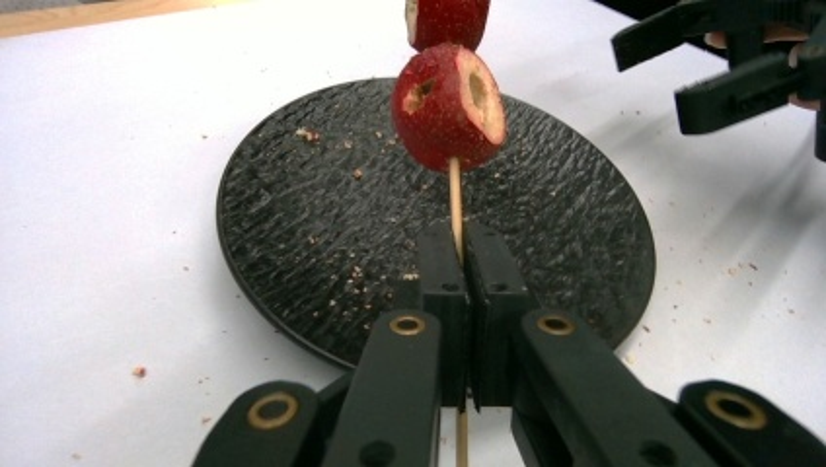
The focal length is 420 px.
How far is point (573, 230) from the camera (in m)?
0.214
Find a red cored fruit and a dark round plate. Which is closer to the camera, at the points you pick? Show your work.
Red cored fruit: at (445, 102), depth ≈ 8.2 cm
Dark round plate: at (332, 199), depth ≈ 21.1 cm
Comparison: 8.2 < 21.1
Closer: red cored fruit
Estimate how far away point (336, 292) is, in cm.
17.1
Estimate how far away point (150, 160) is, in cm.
22.9
